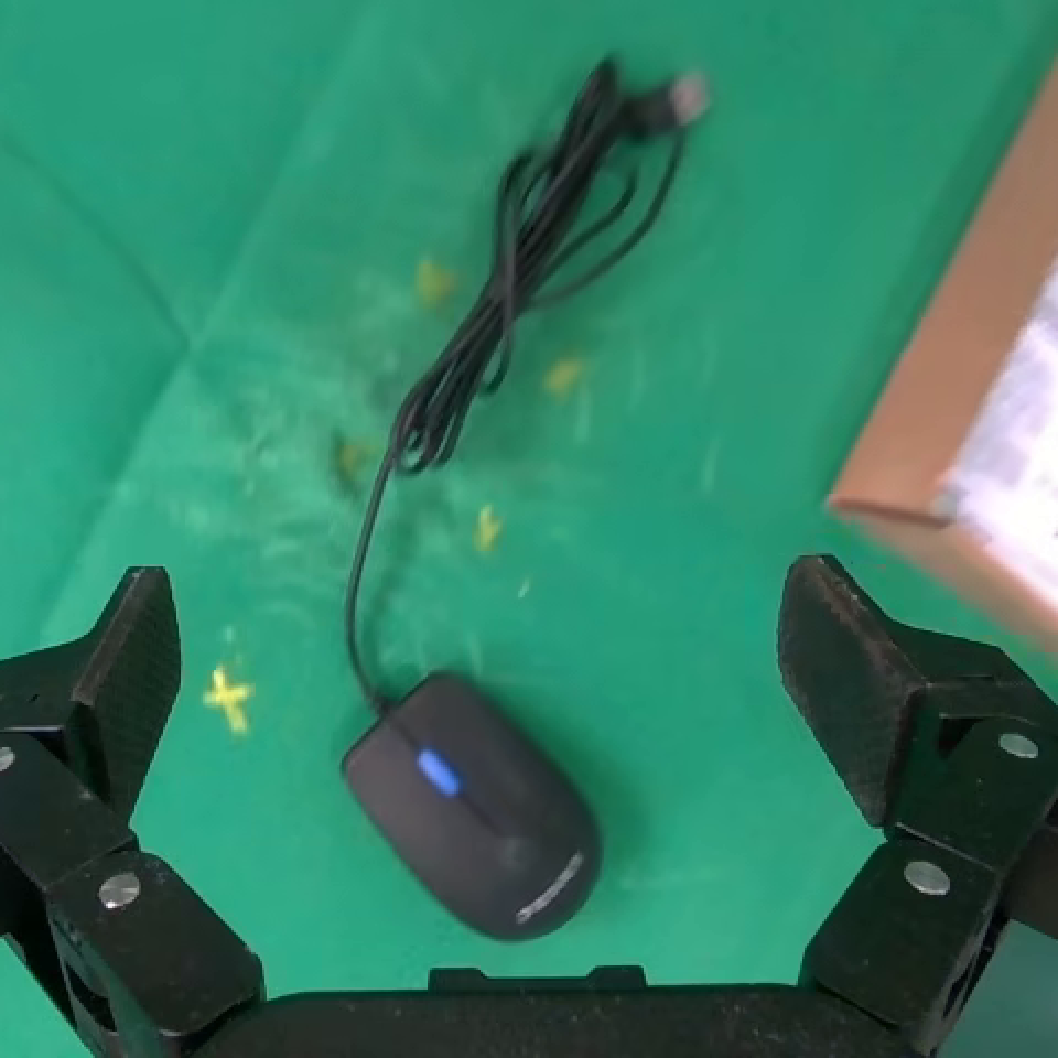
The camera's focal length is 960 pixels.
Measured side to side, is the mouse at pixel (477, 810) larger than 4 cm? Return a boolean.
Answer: True
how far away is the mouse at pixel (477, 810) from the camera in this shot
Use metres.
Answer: 0.315
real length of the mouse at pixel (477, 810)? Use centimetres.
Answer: 9.4
